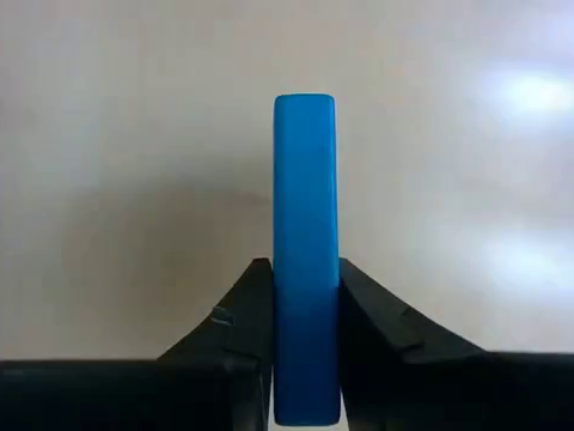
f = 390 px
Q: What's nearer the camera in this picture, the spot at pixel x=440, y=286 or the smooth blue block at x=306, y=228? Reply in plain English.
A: I'd say the smooth blue block at x=306, y=228.
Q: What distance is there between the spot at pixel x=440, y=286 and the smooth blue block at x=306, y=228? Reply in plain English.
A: Approximately 8.9 cm.
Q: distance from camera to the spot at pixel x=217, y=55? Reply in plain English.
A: I'd estimate 12.8 cm.
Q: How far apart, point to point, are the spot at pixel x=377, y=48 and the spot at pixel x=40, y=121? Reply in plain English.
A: Straight line: 11.9 cm.
